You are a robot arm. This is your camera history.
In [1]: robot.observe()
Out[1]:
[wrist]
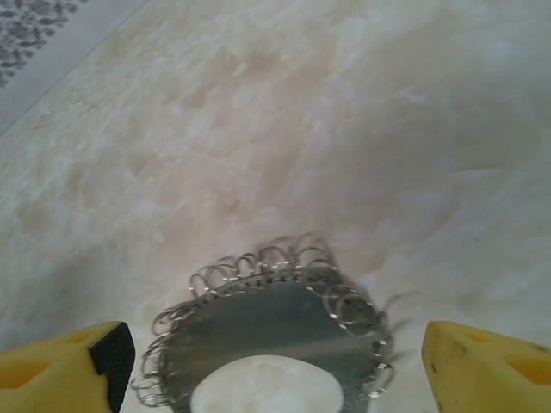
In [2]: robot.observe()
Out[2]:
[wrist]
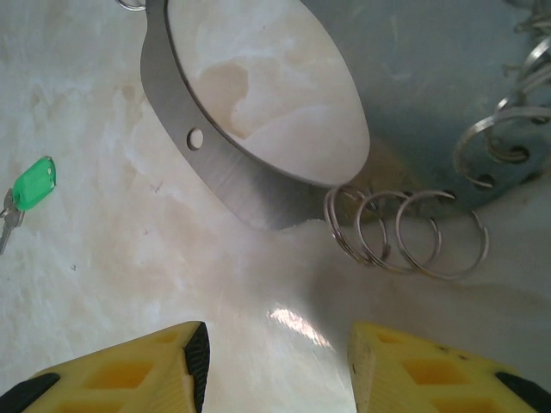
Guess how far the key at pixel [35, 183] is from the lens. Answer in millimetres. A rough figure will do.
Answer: 206 mm
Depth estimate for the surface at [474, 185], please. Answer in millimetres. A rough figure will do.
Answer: 84 mm
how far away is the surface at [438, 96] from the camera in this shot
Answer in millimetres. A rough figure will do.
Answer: 88 mm
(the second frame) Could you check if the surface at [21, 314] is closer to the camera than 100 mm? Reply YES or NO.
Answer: NO
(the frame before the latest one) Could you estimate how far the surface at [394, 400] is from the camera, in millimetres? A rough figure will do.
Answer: 168 mm
